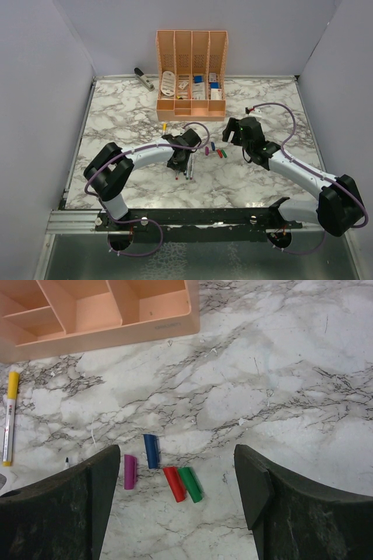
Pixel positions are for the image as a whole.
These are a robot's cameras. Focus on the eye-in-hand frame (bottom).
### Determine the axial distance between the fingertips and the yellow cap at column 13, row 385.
Something like 0.181 m.

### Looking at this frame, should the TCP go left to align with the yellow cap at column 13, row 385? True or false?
True.

